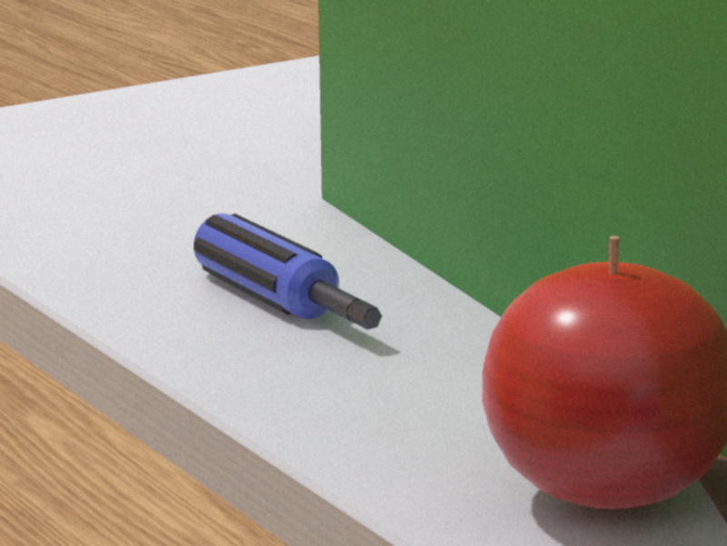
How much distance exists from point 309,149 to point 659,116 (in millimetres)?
337

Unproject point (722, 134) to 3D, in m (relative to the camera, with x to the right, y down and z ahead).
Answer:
(0.101, -0.039, 0.611)

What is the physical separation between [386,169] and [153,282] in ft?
0.332

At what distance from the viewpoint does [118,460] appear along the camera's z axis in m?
2.625

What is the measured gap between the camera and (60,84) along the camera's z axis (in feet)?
14.376

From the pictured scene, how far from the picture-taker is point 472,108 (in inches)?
29.58

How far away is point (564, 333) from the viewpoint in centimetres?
57.4

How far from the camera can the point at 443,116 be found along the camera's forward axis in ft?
2.535

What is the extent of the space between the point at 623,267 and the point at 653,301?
0.065ft

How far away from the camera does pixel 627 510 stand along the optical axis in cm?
60.8

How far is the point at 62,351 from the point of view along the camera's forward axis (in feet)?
2.500

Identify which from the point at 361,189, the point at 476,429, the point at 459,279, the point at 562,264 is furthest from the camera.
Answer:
the point at 361,189

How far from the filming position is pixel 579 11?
674 mm

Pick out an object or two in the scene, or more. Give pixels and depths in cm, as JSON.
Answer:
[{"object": "screwdriver", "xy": [276, 270], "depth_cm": 75.0}]

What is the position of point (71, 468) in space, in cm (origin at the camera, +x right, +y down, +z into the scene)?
(-35.2, 23.5, 260.6)

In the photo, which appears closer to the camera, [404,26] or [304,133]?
[404,26]

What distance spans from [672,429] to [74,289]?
0.288 meters

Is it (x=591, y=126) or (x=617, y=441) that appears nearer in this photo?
(x=617, y=441)
